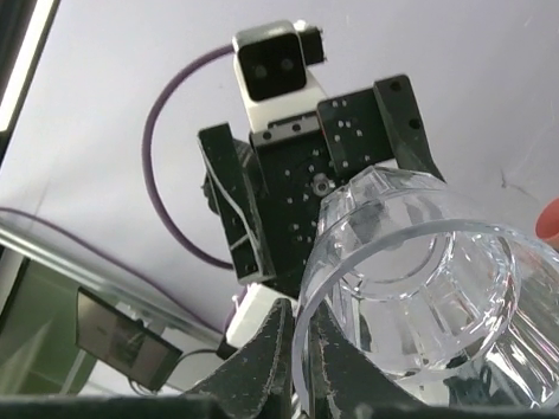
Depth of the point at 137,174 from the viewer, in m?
Approximately 0.872 m.
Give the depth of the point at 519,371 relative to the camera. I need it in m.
Approximately 0.159 m.
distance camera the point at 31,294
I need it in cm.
Approximately 410.4 cm.
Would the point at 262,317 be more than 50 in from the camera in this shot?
No.
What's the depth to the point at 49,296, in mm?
Approximately 4103 mm.
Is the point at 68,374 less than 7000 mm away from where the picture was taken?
Yes.
